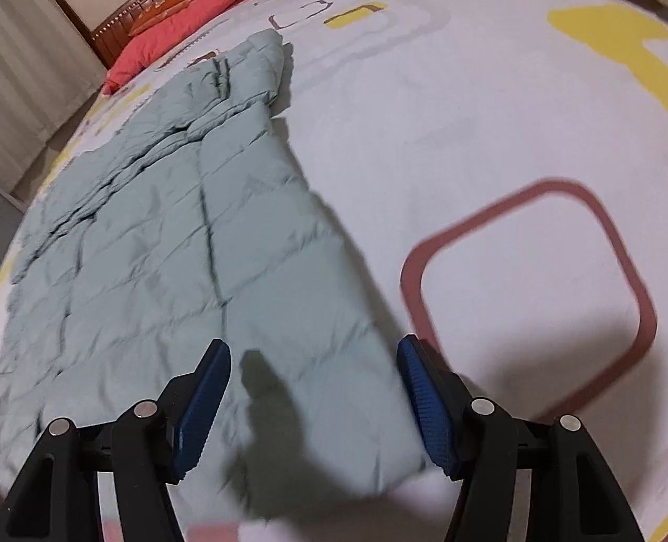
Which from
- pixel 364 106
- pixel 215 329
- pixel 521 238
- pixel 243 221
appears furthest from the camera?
pixel 364 106

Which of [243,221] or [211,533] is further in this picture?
[243,221]

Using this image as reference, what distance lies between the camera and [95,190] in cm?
29.9

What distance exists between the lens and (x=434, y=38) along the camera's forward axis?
22.0 cm

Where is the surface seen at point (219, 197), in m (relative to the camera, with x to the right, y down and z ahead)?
(-0.069, -0.044, 0.184)

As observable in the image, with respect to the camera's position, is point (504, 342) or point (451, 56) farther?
point (451, 56)

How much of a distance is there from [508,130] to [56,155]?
253.8 centimetres

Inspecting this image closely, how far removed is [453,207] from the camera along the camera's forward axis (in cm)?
13.4

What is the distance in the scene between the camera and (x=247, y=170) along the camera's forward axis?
186 millimetres

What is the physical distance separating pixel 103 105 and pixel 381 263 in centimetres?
142.1

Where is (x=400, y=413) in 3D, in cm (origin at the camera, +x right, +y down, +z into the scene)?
(2.2, 4.6, 9.6)

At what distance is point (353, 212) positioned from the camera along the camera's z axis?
0.153 meters

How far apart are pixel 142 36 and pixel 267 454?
1.599 meters

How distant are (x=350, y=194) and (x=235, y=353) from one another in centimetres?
9.4

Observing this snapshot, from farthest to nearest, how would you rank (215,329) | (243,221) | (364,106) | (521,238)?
(364,106)
(243,221)
(215,329)
(521,238)

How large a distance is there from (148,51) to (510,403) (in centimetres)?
153.9

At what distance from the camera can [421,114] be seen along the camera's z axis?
17.3cm

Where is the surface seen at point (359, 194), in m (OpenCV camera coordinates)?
(0.013, -0.038, 0.157)

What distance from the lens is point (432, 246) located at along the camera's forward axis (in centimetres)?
12.9

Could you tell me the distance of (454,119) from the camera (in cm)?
16.2

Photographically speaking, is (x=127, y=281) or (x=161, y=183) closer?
(x=127, y=281)

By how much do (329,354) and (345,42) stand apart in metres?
0.311

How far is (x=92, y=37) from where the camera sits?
3.454ft
